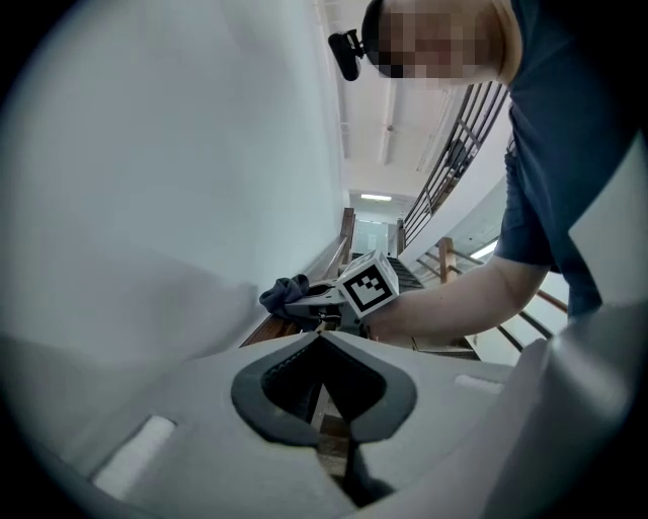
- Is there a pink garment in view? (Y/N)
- N
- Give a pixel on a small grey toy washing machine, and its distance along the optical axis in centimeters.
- I can't see the small grey toy washing machine here.
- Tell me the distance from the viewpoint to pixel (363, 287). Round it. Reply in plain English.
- Pixel (363, 287) has a depth from the camera of 20 centimeters.
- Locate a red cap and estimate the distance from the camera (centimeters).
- I don't see any red cap in this image.
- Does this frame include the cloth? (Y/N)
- Y
